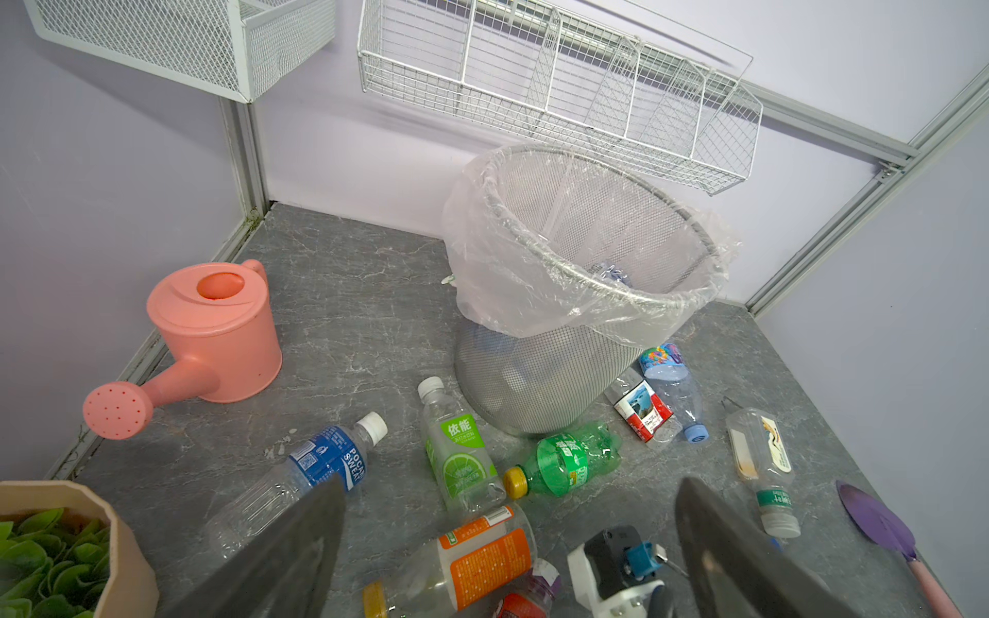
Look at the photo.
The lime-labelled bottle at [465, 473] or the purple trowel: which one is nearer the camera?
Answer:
lime-labelled bottle
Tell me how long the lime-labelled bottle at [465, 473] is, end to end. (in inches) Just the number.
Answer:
6.3
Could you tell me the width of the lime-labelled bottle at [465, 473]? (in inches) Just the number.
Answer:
2.5
